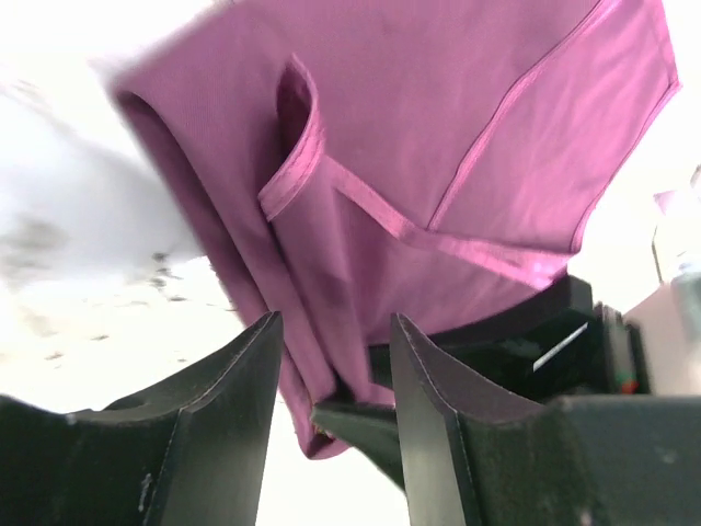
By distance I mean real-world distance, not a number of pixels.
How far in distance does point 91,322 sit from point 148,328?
1.9cm

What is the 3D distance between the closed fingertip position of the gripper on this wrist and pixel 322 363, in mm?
47

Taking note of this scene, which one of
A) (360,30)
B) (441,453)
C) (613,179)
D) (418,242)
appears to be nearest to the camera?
(441,453)

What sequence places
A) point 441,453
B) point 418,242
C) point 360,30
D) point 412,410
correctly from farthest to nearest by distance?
1. point 418,242
2. point 360,30
3. point 412,410
4. point 441,453

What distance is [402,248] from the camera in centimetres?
21.4

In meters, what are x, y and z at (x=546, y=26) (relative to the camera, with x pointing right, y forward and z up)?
(0.090, 0.197, 0.112)

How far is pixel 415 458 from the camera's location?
8.5 centimetres

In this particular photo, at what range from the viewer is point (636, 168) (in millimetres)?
338

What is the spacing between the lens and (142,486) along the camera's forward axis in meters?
0.056

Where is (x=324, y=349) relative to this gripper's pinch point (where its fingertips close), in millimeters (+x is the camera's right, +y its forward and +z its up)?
(-6, 38, -16)

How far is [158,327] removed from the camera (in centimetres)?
15.9

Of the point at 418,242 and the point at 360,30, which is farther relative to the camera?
the point at 418,242

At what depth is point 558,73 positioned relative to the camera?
0.222m

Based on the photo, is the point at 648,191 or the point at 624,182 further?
the point at 648,191

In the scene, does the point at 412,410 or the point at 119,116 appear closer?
the point at 412,410

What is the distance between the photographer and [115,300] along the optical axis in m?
0.144

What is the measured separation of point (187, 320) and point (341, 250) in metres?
0.066

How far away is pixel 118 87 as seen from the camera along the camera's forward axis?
115 mm

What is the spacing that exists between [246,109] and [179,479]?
0.108 meters

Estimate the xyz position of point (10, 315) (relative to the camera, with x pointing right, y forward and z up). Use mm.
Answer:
(-103, 127, -14)

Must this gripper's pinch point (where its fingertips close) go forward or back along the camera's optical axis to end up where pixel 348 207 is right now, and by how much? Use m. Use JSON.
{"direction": "forward", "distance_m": 0.032}

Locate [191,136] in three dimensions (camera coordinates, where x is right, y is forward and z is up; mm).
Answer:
(-47, 124, 38)

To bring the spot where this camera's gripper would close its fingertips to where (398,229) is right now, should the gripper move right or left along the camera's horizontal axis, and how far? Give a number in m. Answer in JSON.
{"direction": "right", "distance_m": 0.028}

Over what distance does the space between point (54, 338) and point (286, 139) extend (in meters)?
0.101

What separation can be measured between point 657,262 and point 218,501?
0.567 metres

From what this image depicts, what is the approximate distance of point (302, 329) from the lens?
0.580 ft

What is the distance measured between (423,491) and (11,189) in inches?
4.93
